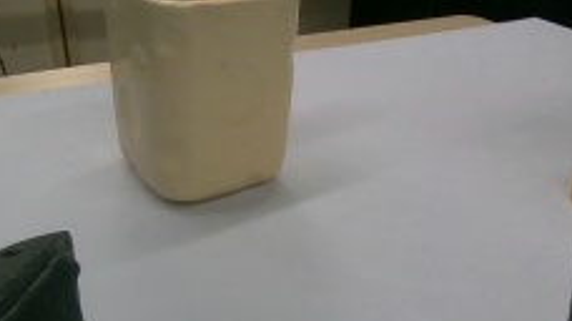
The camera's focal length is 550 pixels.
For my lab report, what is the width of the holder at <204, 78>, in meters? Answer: 0.094
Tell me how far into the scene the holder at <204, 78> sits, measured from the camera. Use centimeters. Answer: 25.4
